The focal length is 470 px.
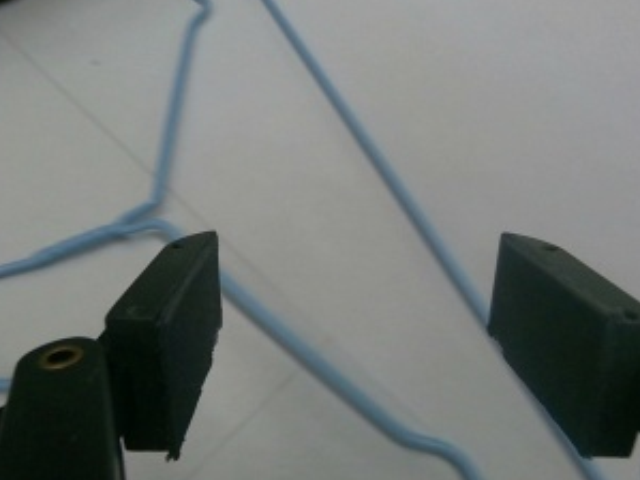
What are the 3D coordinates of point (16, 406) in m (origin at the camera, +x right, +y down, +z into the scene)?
(-0.037, 0.020, 0.056)

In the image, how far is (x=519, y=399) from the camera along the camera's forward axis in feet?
0.535

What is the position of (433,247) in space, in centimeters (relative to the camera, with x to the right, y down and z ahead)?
(4.7, 0.3, 19.4)

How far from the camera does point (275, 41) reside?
261 mm

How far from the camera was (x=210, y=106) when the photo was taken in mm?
237

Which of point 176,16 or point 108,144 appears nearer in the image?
point 108,144

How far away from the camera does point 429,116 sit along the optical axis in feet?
0.761

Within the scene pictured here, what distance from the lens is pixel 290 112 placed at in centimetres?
23.4

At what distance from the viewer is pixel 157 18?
10.74 inches

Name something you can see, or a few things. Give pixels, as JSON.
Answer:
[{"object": "wire", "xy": [324, 367]}]

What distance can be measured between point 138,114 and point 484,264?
0.181 meters

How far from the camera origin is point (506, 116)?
231mm

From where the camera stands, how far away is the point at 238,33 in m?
0.266

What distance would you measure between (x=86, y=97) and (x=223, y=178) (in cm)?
9.5

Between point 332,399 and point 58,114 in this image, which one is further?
point 58,114

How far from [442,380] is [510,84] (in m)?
0.161

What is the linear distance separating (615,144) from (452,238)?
9.9 centimetres

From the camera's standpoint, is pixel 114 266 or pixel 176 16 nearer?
pixel 114 266
